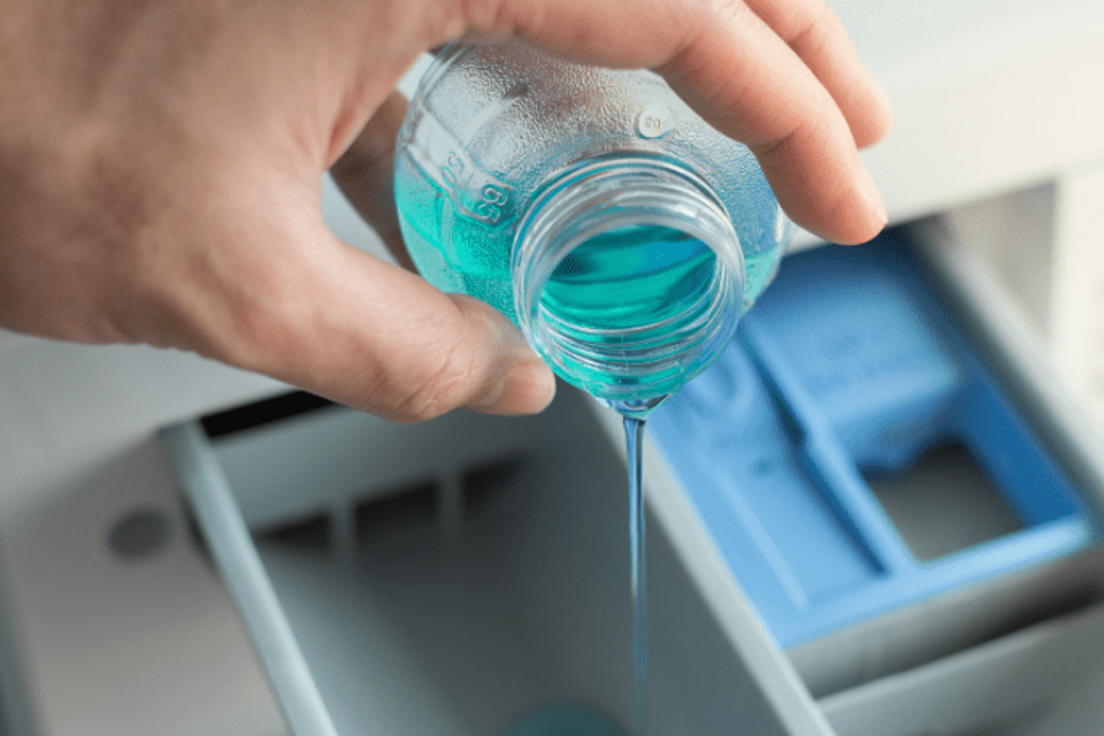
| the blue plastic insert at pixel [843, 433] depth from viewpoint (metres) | 0.405 |
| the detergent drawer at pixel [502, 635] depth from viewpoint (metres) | 0.430 |
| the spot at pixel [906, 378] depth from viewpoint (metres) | 0.405 |
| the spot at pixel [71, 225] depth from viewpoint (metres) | 0.297 |
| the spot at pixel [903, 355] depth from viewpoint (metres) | 0.409 |
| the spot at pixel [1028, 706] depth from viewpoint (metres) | 0.398 |
